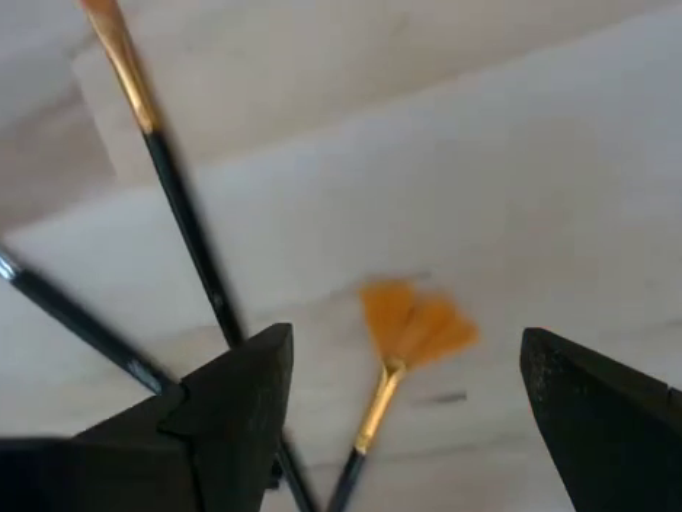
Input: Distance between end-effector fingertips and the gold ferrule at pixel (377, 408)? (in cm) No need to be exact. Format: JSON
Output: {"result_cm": 4}
